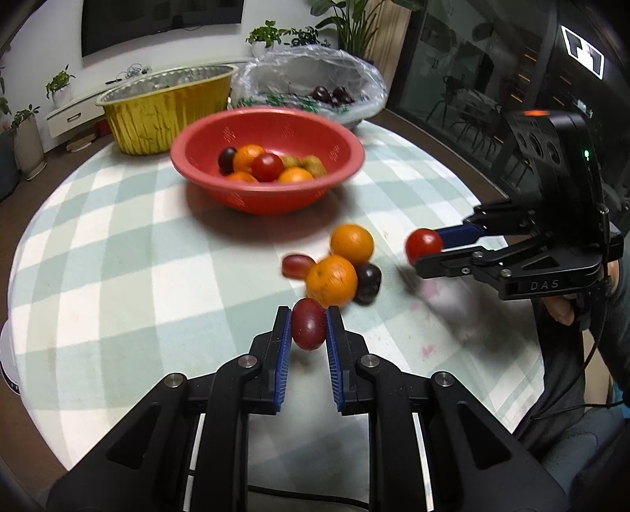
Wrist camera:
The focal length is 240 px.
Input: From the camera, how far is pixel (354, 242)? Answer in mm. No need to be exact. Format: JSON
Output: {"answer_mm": 181}
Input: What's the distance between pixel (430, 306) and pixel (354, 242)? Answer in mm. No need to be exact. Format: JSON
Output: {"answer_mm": 90}
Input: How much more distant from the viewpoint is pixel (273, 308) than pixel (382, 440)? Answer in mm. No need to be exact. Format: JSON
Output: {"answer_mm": 126}
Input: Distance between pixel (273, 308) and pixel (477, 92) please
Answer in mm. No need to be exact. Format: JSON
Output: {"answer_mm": 2807}
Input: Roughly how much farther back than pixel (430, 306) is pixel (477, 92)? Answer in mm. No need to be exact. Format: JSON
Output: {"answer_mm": 1409}
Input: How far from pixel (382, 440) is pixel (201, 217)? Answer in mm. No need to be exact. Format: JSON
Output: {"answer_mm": 226}
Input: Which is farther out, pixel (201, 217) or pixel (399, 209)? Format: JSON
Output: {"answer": "pixel (399, 209)"}
